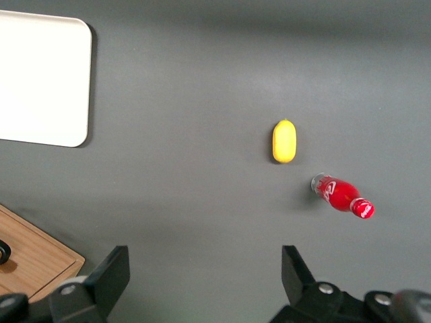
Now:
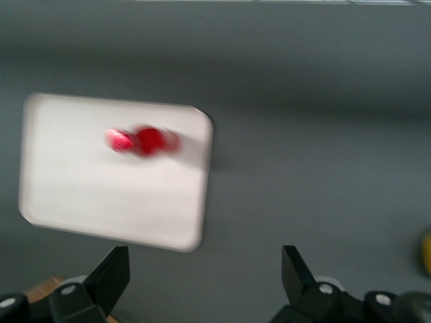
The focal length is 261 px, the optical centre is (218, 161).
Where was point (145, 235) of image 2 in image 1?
[45, 142]
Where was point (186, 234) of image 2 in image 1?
[81, 139]
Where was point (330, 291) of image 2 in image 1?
on the gripper
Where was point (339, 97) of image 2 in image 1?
[209, 16]
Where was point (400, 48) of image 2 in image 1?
out of view
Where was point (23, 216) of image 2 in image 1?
out of view
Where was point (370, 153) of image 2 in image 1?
[235, 66]
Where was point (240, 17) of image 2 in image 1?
out of view
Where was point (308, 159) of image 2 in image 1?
[184, 71]
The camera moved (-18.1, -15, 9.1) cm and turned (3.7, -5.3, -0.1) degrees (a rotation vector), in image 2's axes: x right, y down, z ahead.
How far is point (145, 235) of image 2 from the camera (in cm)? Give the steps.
In image 1: (45, 142)
Lens distortion: small
Without the rotation = (45, 142) rotated by (-3.7, 5.3, 0.1) degrees = (78, 159)
Disparity in y = 159 - 235 = -76 px
Pixels from centre = 159 - 161 = -2 px
Depth = (focal length × move down - pixels from centre × move ahead) / disparity = (261 × (-15) - (-2) × 9.1) / (-76) = (-3915 - (-18.2)) / (-76) = -3896.8 / (-76) = 51.3 cm
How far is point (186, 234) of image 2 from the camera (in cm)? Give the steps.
In image 1: (81, 139)
Lens distortion: small
Without the rotation = (81, 139) rotated by (-3.7, 5.3, 0.1) degrees = (111, 156)
Disparity in y = 156 - 234 = -78 px
Pixels from centre = 156 - 161 = -5 px
Depth = (focal length × move down - pixels from centre × move ahead) / disparity = (261 × (-15) - (-5) × 9.1) / (-78) = (-3915 - (-45.5)) / (-78) = -3869.5 / (-78) = 49.6 cm
